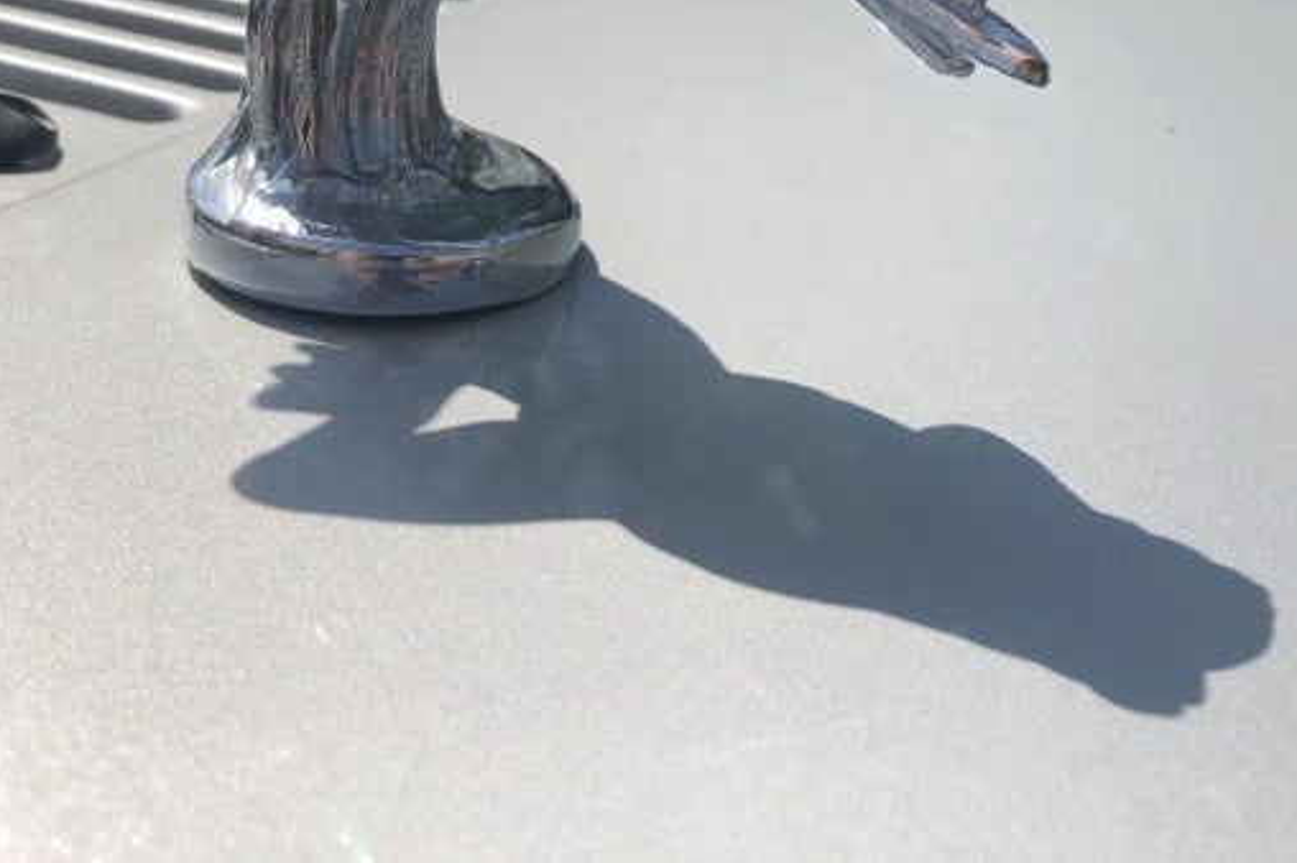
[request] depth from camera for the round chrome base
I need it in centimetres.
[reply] 36.0 centimetres
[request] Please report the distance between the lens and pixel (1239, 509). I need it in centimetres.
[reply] 32.7 centimetres
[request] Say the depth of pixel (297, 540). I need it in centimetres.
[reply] 31.6 centimetres
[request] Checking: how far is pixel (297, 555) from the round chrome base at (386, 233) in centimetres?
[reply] 5.3 centimetres
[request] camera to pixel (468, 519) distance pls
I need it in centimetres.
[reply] 32.1 centimetres
